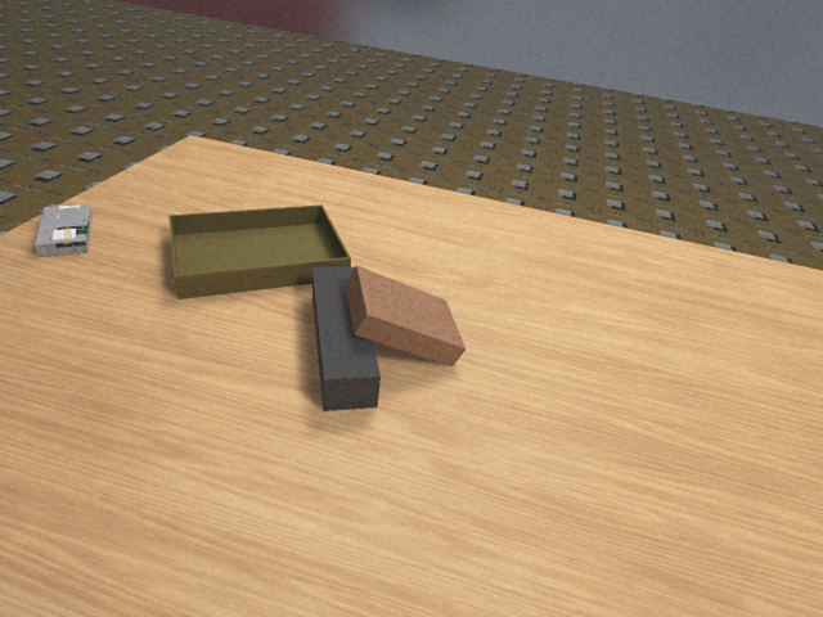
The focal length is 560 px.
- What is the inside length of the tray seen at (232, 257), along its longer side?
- 128 mm
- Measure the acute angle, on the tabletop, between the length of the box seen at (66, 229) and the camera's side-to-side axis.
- 69°
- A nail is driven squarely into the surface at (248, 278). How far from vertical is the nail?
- 90°
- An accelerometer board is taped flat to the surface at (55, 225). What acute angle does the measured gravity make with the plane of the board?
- 90°
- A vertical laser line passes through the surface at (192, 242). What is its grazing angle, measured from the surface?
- 90°
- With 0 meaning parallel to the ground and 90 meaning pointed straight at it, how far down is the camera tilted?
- 36°
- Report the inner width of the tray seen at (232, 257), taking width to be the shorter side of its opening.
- 92 mm
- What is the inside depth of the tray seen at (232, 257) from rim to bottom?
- 18 mm
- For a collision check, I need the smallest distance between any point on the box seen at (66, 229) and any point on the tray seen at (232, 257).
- 63 mm
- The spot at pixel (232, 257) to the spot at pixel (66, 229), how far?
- 133 mm
